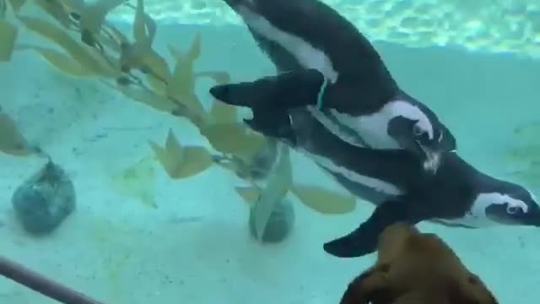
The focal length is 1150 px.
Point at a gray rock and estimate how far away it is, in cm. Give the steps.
Position in the image: (44, 200)
Edges: (26, 230), (62, 170)
Span in pixels = √((62 − 26)² + (230 − 170)²) = 70 px
Physical span ≈ 13.4 cm
Distance from the camera = focal length × physical span / span in pixels = 1150 × 13.4 / 70 = 220.1 cm
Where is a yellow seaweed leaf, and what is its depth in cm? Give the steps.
Position in the image: (70, 46)
Edges: (19, 15), (117, 77)
Span in pixels = √((117 − 19)² + (77 − 15)²) = 116 px
Physical span ≈ 19.5 cm
Distance from the camera = focal length × physical span / span in pixels = 1150 × 19.5 / 116 = 193.3 cm
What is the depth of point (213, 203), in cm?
234.0
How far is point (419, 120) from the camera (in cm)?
140.8
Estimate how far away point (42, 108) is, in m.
2.735
